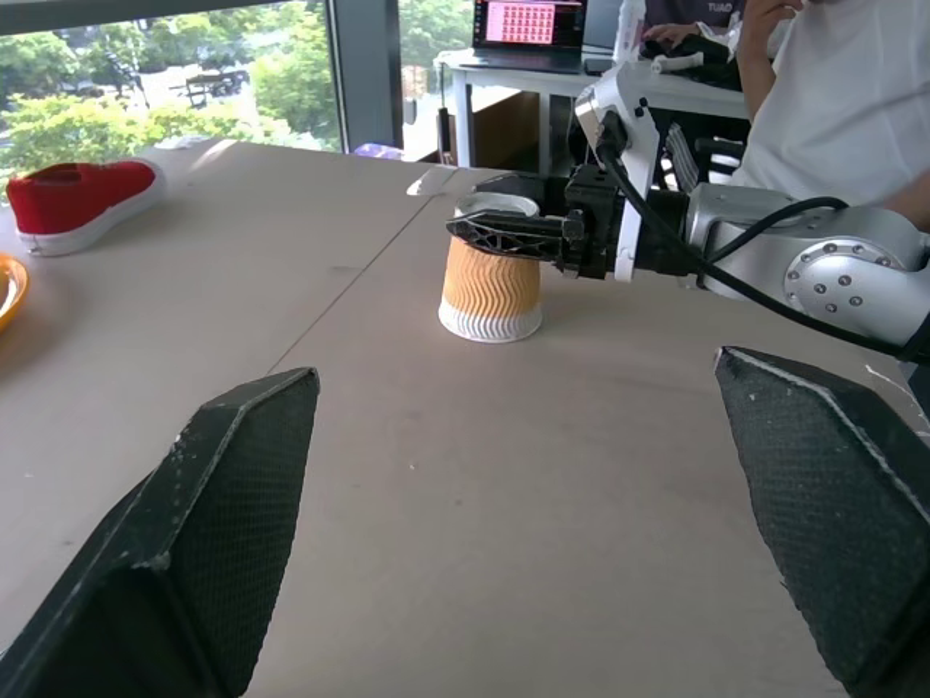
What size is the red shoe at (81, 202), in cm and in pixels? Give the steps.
Physical size ≈ 13.9 cm
Edge pixels: (16, 224), (162, 177)
Apparent size = √((162 − 16)² + (224 − 177)²) = 153 px
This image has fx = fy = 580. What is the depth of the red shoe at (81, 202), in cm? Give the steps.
Depth = focal length × physical size / apparent size = 580 × 13.9 / 153 = 52.7 cm
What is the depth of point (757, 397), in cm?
8.9
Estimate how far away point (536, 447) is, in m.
0.325
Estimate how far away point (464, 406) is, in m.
0.351
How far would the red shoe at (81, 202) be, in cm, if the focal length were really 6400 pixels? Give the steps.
Depth = focal length × physical size / apparent size = 6400 × 13.9 / 153 = 581.4 cm
